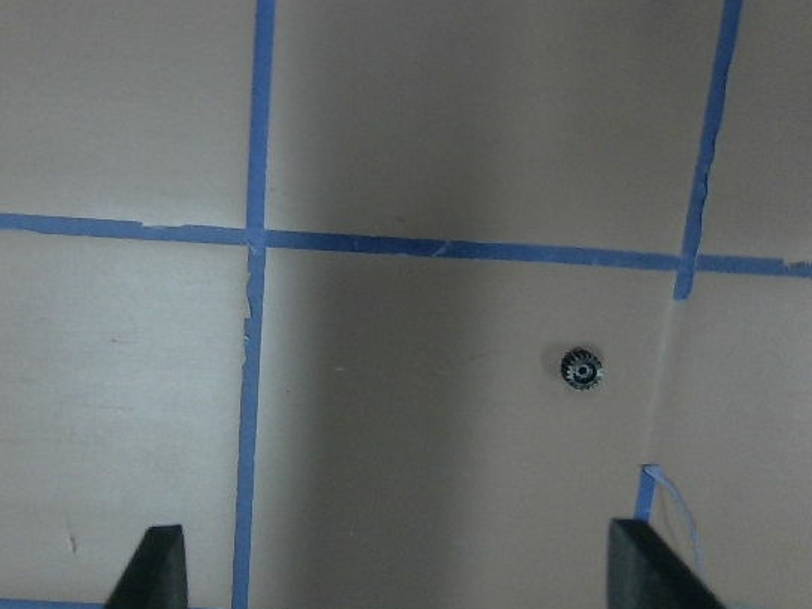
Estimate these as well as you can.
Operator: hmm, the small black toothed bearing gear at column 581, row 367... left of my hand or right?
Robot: right
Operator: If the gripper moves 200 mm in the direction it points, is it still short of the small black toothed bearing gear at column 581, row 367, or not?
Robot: yes
